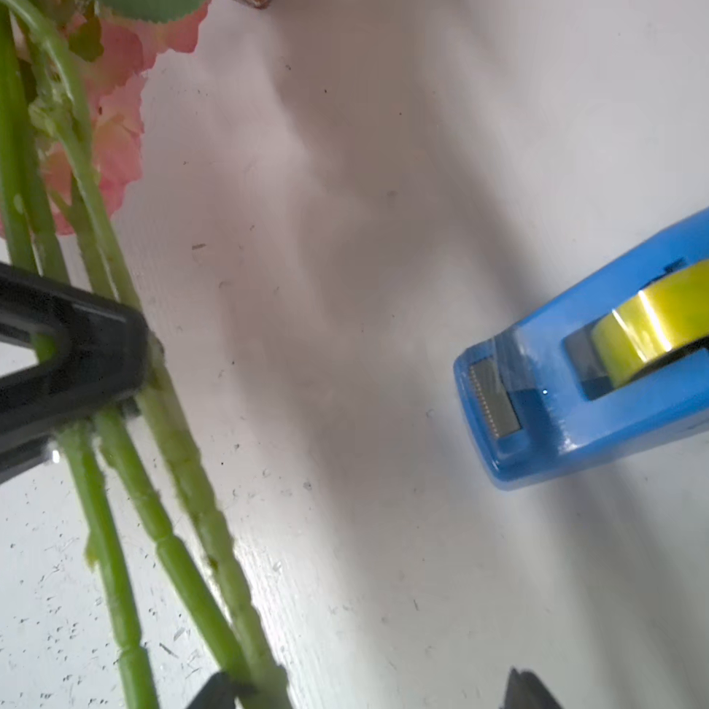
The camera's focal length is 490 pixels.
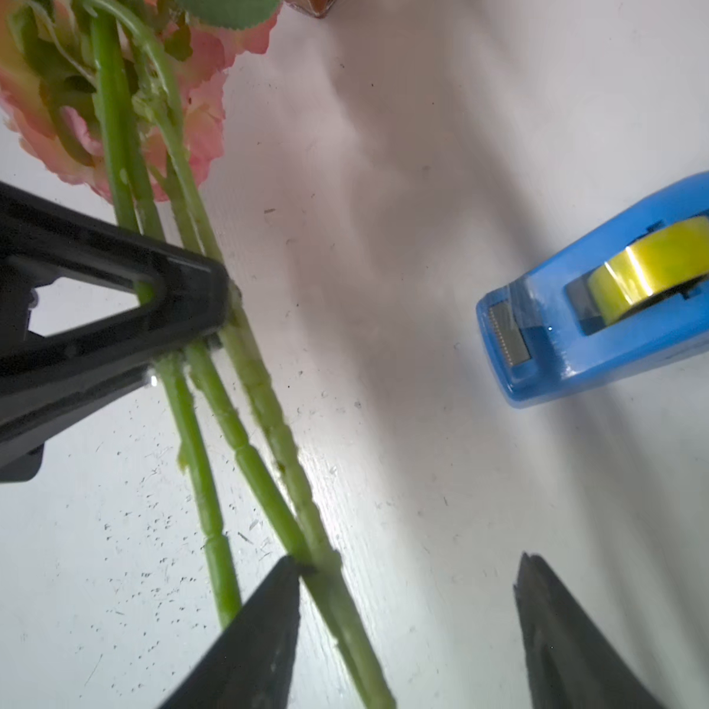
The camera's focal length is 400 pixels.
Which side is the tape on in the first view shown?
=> Right.
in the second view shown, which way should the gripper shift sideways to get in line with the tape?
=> Right.
